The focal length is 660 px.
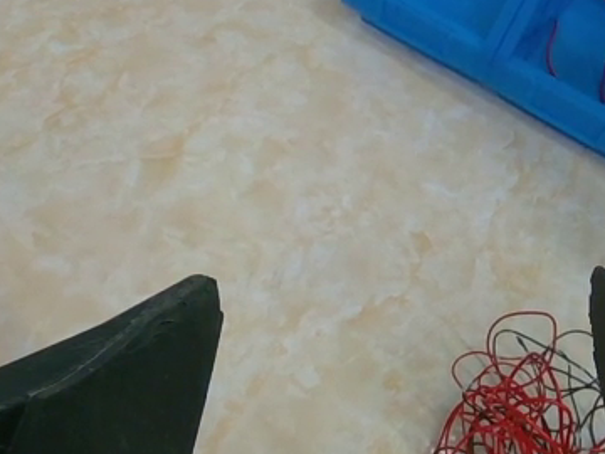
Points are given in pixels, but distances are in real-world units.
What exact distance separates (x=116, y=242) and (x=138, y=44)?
0.649ft

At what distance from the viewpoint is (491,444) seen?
1.283 ft

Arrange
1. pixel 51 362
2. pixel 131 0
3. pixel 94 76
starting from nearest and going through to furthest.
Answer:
pixel 51 362
pixel 94 76
pixel 131 0

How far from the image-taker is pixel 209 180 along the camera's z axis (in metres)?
0.513

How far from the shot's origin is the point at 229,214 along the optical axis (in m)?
0.498

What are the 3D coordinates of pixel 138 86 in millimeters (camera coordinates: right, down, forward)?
(-133, -116, 558)

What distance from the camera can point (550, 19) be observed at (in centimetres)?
59.4

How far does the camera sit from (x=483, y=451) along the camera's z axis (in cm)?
39.7

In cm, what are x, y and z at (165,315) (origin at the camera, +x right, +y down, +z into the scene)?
(-2.4, 1.6, 12.2)

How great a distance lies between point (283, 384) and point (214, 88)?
261 mm

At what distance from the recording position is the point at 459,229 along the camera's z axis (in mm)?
500

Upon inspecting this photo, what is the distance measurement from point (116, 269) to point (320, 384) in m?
0.160

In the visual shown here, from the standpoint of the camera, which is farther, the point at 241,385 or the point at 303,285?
the point at 303,285

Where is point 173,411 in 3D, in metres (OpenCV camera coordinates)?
(-0.023, 0.034, 0.126)

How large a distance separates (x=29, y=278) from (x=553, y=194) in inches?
15.61

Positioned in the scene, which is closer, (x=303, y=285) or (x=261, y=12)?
(x=303, y=285)

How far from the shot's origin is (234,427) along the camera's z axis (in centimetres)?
41.7

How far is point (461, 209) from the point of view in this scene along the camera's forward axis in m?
0.510

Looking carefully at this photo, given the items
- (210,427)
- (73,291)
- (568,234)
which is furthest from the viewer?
(568,234)

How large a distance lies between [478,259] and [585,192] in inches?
4.87

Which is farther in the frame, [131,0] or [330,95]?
[131,0]

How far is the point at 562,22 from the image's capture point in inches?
24.97

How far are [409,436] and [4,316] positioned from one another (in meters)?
0.270
